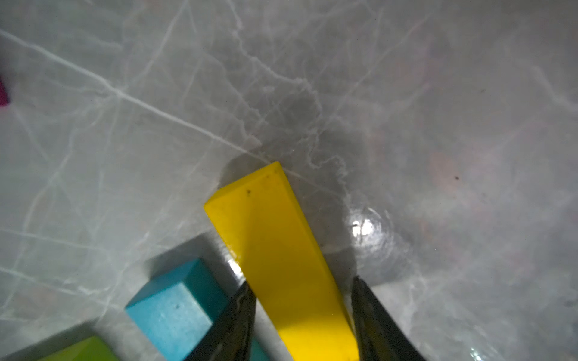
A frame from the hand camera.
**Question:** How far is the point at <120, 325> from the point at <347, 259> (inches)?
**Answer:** 4.7 in

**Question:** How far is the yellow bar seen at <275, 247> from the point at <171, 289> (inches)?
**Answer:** 1.9 in

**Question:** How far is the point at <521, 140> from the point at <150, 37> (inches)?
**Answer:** 5.9 in

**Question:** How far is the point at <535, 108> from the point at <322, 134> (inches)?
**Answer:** 3.3 in

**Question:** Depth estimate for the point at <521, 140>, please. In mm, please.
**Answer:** 84 mm

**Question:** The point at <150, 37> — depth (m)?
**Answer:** 0.073 m

